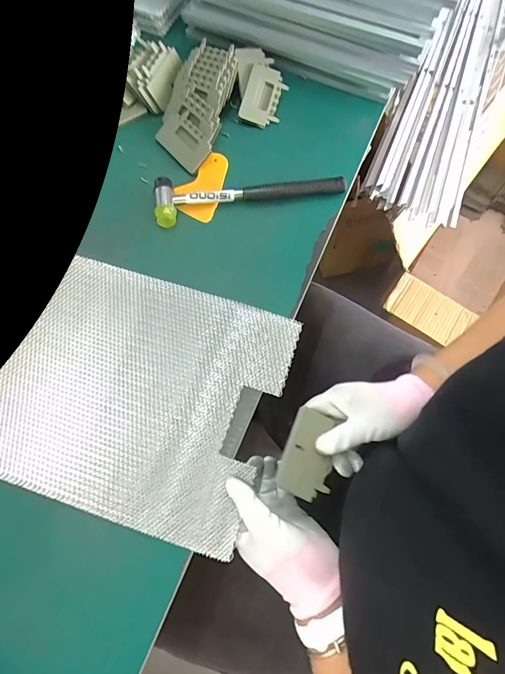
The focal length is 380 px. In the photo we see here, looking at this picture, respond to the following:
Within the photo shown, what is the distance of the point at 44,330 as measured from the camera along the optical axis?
42.1 cm

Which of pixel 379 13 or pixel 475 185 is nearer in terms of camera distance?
pixel 379 13

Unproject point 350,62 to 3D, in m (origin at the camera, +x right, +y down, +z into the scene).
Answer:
(0.136, -0.381, 0.524)

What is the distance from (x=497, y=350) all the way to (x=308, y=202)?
0.286 m

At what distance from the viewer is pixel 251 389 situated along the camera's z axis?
1.327ft

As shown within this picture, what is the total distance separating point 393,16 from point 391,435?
49.5cm

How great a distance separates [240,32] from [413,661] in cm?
72.5

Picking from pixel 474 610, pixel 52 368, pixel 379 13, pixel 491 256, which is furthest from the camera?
pixel 491 256

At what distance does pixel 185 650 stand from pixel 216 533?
0.258 m

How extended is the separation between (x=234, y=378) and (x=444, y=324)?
0.599 m

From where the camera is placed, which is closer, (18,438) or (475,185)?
(18,438)

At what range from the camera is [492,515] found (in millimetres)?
211

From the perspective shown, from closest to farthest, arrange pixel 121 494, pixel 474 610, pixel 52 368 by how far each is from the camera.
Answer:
pixel 474 610, pixel 121 494, pixel 52 368

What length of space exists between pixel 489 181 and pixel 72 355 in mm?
1223

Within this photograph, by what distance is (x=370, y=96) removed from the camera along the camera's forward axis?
55.0cm

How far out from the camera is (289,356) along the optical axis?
0.417 m

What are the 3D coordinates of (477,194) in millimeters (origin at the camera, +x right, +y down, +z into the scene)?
(661, -418, 1109)

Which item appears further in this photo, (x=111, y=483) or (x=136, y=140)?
(x=136, y=140)

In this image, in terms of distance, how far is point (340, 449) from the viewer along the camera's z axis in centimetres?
37.9

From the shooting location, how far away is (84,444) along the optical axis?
0.382m

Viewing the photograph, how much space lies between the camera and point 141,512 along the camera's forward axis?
1.174 feet

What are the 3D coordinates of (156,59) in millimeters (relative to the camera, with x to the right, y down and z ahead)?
(-131, -379, 516)

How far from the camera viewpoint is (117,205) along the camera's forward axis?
1.658 feet
